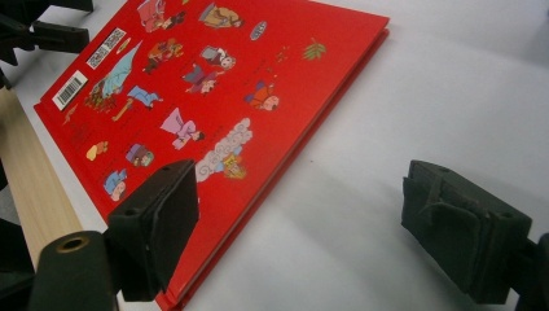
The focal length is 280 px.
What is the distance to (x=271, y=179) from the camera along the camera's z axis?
0.134 m

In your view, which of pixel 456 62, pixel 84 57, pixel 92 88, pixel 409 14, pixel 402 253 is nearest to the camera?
pixel 402 253

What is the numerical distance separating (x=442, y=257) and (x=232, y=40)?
0.163 metres

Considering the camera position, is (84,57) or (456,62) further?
(84,57)

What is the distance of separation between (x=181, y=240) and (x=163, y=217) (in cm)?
1.6

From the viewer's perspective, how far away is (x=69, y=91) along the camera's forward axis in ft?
0.788

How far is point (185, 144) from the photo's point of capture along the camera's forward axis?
0.526ft

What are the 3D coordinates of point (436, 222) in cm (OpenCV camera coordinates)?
(4.4, 1.8, 7.5)

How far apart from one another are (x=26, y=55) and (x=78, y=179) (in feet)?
0.809

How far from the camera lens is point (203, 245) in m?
0.130

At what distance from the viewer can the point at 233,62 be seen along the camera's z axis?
0.172m

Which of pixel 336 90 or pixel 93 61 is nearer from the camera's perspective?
pixel 336 90

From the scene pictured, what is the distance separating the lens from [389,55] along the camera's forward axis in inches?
5.62

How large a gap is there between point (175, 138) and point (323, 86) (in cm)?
9.0

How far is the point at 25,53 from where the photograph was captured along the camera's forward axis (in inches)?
13.24

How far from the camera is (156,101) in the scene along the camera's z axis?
18.6 cm

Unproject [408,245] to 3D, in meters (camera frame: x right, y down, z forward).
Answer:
(0.052, 0.034, 0.107)

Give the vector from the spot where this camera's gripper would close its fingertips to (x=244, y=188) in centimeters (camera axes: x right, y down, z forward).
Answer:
(-2.3, 0.7, 2.1)

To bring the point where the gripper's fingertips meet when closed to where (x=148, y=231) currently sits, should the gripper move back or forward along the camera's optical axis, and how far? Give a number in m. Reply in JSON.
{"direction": "back", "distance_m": 0.047}

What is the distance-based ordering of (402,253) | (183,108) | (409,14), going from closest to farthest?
(402,253) < (409,14) < (183,108)

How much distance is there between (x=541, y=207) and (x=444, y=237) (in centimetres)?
5.2

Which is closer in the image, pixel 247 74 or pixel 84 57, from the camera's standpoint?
pixel 247 74

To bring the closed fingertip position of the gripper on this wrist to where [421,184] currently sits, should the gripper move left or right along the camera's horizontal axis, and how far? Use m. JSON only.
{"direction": "right", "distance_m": 0.035}

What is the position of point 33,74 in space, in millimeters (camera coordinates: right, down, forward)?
(-263, -90, 305)

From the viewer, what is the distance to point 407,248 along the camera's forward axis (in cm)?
10.7

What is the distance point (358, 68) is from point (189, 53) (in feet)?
0.376

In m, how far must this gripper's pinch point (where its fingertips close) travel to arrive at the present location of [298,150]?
0.030
